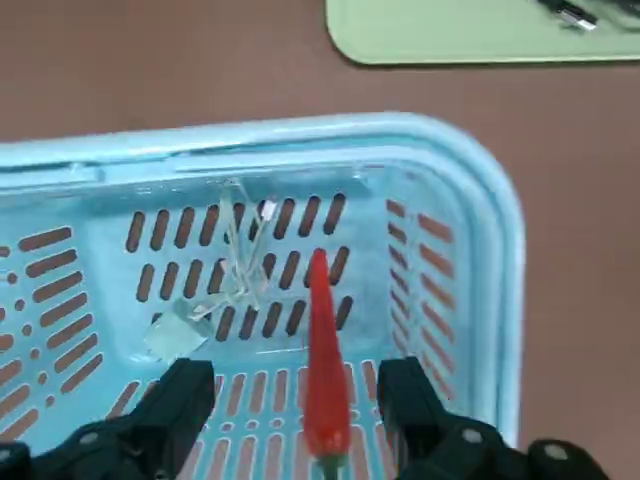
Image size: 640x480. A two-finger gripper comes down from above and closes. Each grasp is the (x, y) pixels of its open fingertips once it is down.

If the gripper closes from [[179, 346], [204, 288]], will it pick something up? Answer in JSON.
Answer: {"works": false, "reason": "finger_hits_object"}

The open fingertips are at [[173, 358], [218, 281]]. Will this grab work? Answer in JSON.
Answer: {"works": false, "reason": "blocked"}

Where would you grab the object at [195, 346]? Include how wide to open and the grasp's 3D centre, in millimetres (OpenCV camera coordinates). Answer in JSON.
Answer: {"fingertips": [[139, 335], [230, 317]], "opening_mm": 87, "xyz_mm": [-127, 75, 352]}

